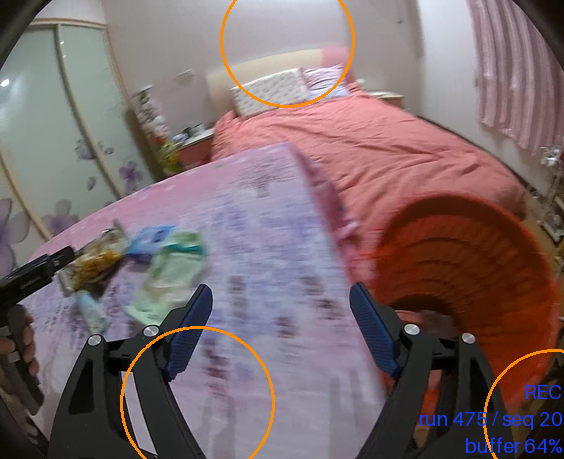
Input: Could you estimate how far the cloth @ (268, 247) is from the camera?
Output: Approximately 8.9 inches.
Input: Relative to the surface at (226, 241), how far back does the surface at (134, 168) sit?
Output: Approximately 57.3 inches.
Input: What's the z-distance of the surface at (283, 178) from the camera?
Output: Approximately 12.7 inches.
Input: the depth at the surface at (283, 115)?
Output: Approximately 63.3 inches.
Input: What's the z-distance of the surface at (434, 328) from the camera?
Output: Approximately 11.8 inches.
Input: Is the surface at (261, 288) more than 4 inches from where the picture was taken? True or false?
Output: True.
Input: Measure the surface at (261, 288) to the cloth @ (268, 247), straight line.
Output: Approximately 1.9 inches.
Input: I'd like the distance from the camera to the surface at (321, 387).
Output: Approximately 4.7 inches.
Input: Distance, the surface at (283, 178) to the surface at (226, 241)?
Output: Approximately 5.3 inches.
